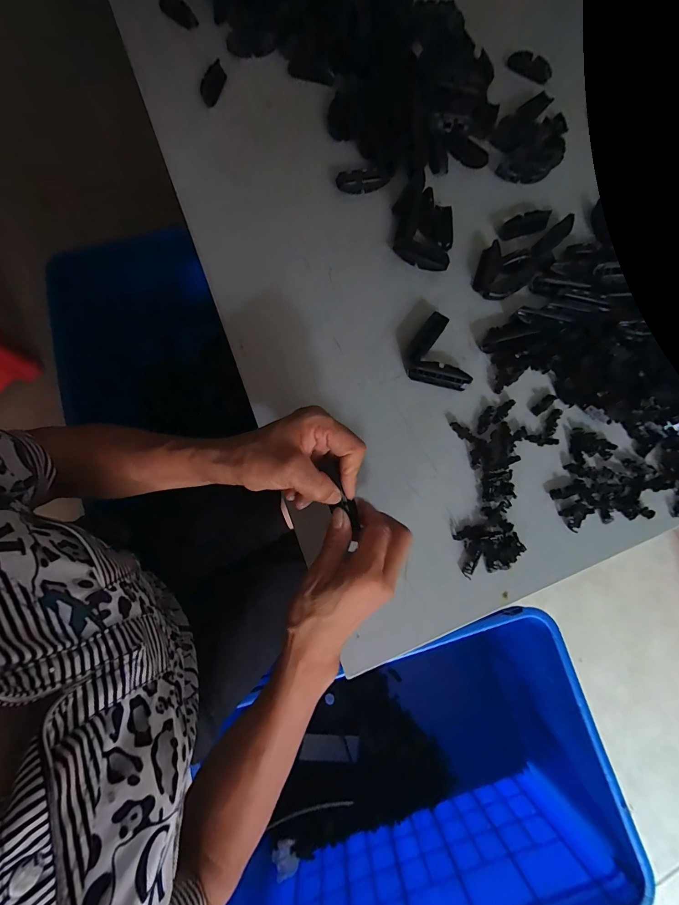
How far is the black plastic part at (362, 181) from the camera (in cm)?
46.6
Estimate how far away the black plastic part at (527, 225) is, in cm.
46.4
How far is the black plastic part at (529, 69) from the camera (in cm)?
53.4
